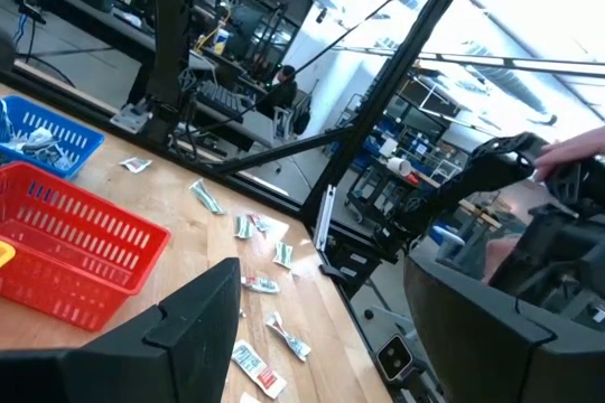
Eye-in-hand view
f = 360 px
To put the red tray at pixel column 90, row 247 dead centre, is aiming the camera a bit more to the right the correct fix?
no

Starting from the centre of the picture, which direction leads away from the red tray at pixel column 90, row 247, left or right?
right

